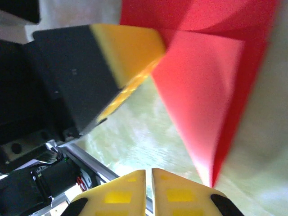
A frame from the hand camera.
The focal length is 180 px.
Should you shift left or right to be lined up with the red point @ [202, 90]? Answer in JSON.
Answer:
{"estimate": "right"}
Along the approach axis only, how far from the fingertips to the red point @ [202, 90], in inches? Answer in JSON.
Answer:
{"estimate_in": 1.1}
